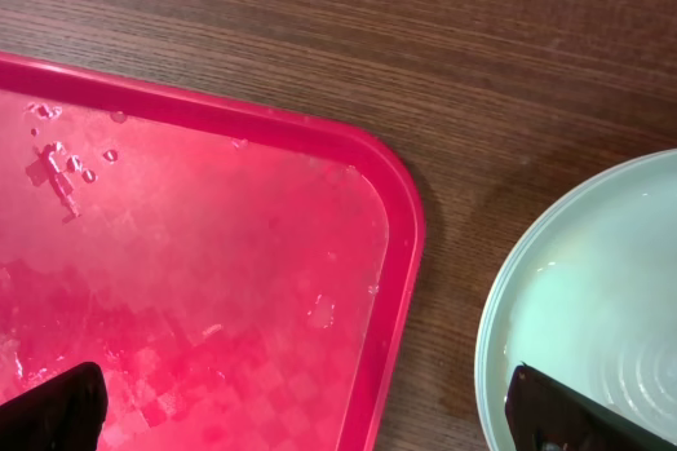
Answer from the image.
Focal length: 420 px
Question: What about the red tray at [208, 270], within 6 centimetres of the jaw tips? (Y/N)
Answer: N

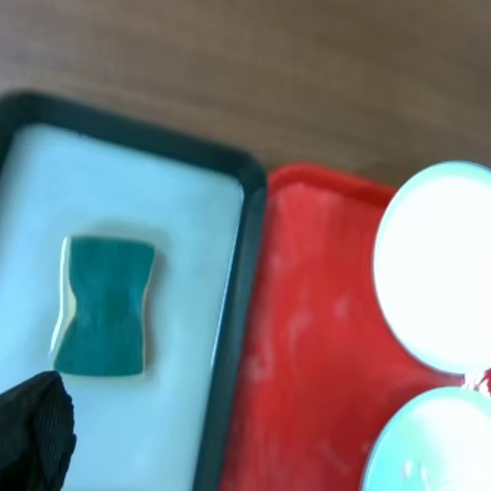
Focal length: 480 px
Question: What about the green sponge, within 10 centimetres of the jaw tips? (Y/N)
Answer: N

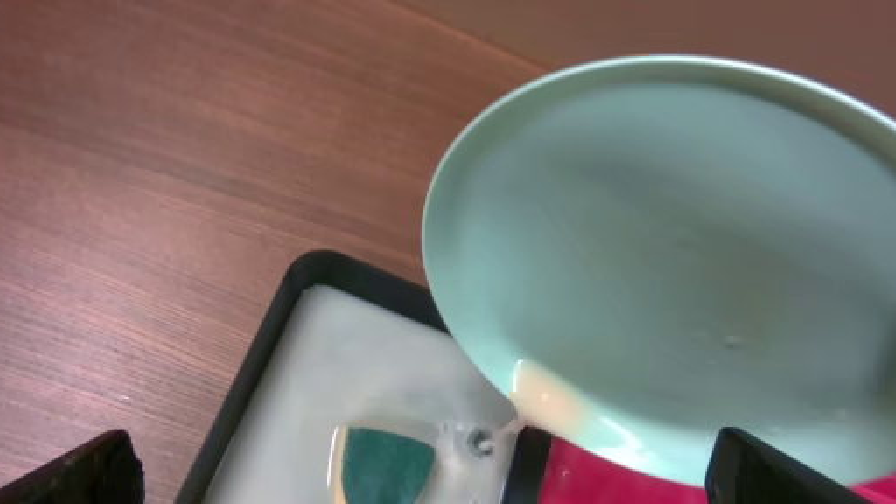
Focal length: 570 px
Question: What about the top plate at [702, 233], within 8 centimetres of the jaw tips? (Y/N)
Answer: N

